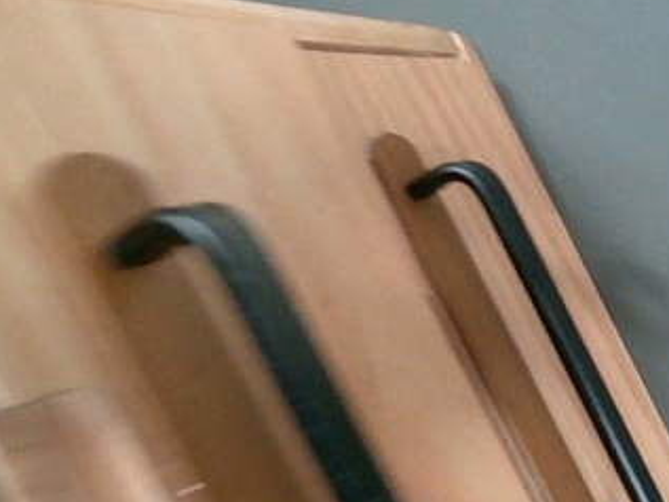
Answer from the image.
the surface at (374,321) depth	247 mm.
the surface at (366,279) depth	254 mm.
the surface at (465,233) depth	312 mm.
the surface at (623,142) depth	377 mm.
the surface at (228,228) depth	178 mm.
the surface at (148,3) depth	237 mm.
